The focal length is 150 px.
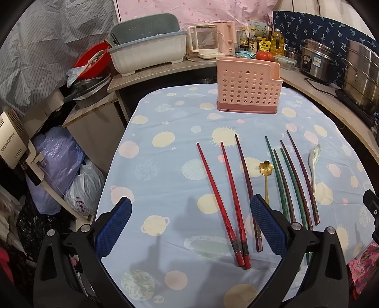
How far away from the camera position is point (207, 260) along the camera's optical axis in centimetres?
15.3

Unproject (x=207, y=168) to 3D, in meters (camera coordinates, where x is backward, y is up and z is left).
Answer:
(-0.260, -0.025, -0.031)

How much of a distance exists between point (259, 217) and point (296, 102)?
1.770 ft

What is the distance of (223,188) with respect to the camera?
9.05 inches

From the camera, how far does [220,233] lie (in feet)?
0.58

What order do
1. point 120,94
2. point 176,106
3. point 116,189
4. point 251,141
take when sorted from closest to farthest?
point 116,189 → point 251,141 → point 176,106 → point 120,94

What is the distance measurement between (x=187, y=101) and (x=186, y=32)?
1.545 feet

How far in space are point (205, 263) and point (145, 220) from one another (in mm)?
109

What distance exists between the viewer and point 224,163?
26.4cm

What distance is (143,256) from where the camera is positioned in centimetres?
16.1

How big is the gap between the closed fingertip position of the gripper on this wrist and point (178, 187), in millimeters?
112

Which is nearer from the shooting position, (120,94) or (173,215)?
(173,215)

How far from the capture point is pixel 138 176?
0.26 meters

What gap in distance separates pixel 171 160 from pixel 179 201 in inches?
3.55

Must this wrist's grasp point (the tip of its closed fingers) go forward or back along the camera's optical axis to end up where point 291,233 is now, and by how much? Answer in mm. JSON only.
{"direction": "back", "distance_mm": 73}

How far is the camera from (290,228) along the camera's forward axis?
6.1cm

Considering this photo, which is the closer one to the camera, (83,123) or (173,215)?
(173,215)

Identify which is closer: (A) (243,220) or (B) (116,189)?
(A) (243,220)

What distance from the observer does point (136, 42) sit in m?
0.49

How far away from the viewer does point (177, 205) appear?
0.710 ft

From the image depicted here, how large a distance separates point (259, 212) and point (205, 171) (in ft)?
0.55

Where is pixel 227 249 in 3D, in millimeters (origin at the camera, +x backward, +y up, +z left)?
(-161, -129, -51)

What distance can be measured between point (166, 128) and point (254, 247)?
31.6cm

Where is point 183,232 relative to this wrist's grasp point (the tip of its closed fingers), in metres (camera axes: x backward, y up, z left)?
(-0.056, -0.076, 0.010)

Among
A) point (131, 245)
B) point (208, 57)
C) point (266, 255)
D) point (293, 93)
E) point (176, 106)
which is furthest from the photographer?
point (208, 57)

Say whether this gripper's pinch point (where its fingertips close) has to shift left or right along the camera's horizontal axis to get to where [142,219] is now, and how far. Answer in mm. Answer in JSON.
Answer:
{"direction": "left", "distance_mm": 74}

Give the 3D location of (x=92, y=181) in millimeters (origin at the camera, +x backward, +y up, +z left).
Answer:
(-774, -178, 625)
